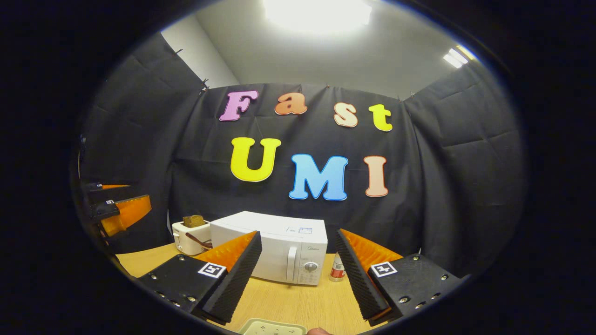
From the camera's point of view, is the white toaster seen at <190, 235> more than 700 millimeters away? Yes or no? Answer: no
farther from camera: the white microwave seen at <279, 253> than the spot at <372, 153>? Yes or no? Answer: no
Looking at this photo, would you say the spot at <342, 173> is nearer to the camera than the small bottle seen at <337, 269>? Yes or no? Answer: no
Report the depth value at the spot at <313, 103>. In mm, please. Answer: 1035 millimeters
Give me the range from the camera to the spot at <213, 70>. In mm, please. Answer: 1601 millimeters
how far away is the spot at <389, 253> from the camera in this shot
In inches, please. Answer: 3.4 inches
